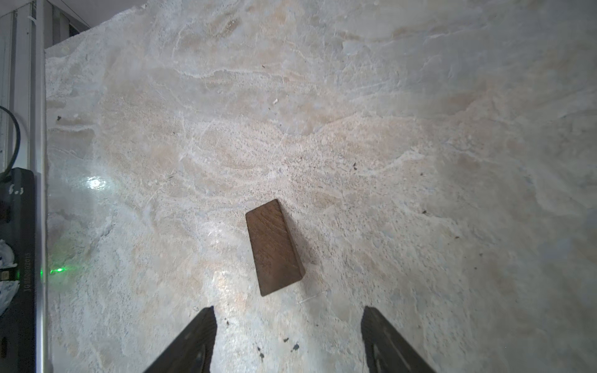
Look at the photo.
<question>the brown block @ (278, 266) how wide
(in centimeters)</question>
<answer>Close to 2.9 cm.</answer>
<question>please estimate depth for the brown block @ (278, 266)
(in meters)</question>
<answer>Somewhere near 0.142 m.</answer>
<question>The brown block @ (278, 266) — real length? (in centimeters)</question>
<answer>It's 6.0 cm long.</answer>
